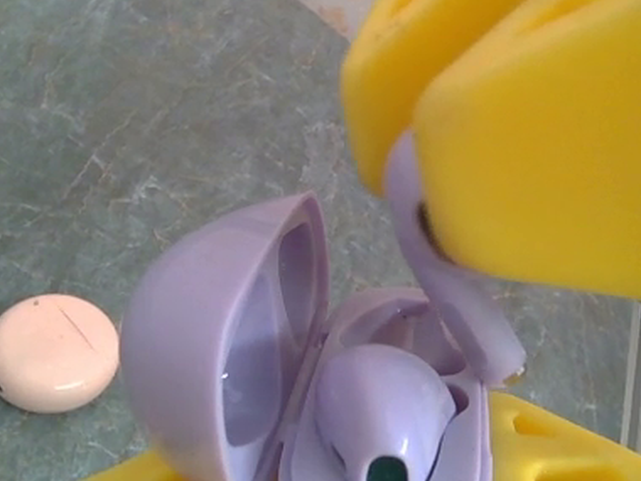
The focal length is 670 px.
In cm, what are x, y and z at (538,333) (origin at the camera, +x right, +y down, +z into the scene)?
(16.1, 6.8, 48.4)

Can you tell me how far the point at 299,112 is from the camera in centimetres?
52.1

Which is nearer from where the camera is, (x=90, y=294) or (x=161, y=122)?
(x=90, y=294)

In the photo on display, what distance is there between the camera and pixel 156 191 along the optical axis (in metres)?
0.383

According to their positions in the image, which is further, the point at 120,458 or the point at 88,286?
the point at 88,286

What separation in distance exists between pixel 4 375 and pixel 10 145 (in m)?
0.142

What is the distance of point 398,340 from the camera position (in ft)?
0.298

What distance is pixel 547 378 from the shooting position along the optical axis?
0.452 m

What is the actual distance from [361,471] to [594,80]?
0.038m

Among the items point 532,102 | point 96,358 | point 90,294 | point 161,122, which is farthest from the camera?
point 161,122

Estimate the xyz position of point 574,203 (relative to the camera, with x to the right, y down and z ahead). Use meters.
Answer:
(0.019, -0.003, 0.047)

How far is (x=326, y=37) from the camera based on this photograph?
64.2 centimetres

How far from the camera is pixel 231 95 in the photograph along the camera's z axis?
0.488 metres

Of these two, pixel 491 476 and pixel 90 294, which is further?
pixel 90 294

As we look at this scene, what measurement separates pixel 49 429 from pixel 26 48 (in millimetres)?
246

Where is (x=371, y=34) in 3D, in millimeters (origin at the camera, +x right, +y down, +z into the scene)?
(5, -21, 68)

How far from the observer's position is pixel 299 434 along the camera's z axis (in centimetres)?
6.7

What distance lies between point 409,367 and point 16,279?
0.911 ft

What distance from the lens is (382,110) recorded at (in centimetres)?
6.6

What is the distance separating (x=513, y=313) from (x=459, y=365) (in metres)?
0.427

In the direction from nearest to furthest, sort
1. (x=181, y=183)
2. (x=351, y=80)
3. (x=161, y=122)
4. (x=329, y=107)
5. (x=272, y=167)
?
(x=351, y=80) < (x=181, y=183) < (x=161, y=122) < (x=272, y=167) < (x=329, y=107)

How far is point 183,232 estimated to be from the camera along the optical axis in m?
0.373

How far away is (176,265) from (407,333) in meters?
0.037
